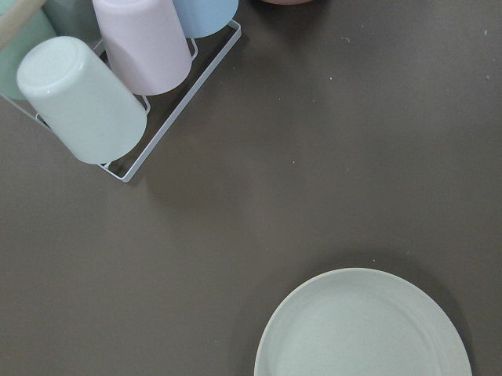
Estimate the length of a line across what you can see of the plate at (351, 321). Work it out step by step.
Real size ≈ 17.4 cm
Opposite edges: (269, 321), (450, 321)
Apparent size = 450 - 269 = 181 px
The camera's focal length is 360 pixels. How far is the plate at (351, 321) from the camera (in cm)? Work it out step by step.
Distance = focal length · real size / apparent size = 360 · 17.4 / 181 = 34.6 cm
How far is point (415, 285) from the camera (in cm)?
37.4
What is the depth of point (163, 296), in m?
0.380
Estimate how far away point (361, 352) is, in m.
0.358
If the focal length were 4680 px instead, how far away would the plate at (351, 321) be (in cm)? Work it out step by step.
Distance = focal length · real size / apparent size = 4680 · 17.4 / 181 = 449.9 cm
